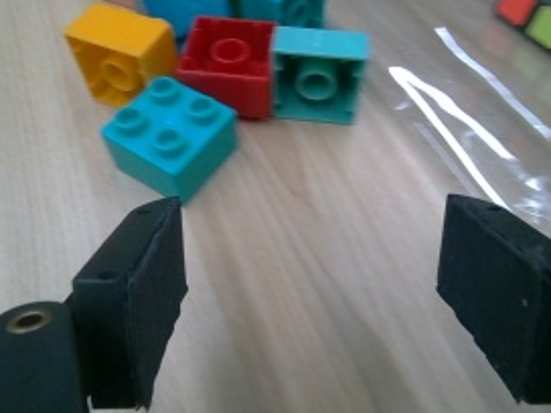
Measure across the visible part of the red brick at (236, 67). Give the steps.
Actual size: about 3.3 cm
Edge pixels: (179, 63), (272, 71)
Size in the image = sqrt((272 - 179)^2 + (71 - 63)^2) = 93 px
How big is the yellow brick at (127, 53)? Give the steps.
Actual size: about 3.4 cm
Edge pixels: (101, 2), (143, 85)
Size in the image = sqrt((143 - 101)^2 + (85 - 2)^2) = 93 px
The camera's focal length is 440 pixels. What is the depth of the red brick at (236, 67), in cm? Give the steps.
Depth = focal length * actual size / size in the image = 440 * 3.3 / 93 = 15.6 cm
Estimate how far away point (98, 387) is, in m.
0.067
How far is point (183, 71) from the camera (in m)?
0.151
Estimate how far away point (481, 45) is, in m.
0.193
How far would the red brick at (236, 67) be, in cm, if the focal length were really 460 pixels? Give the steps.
Depth = focal length * actual size / size in the image = 460 * 3.3 / 93 = 16.3 cm
